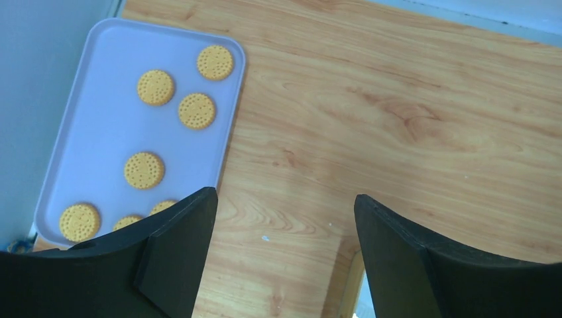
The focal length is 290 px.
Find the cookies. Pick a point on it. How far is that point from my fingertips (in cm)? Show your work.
Where the fingertips would meet: at (284, 197), depth ≈ 14.9 cm
Cookies: at (197, 110), depth ≈ 37.8 cm
Forward = object depth - fingertip depth = 37.8 - 14.9 = 22.9 cm
Right of the fingertips ≈ -11.7 cm
Down from the fingertips ≈ -8.7 cm
Straight-line distance = sqrt(forward^2 + right^2 + down^2) = sqrt(22.9^2 + (-11.7)^2 + (-8.7)^2) = 27.1 cm
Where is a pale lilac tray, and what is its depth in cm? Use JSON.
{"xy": [93, 132], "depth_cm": 38.4}
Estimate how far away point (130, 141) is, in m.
0.380
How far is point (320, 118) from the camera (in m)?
0.374
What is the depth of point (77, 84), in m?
0.389
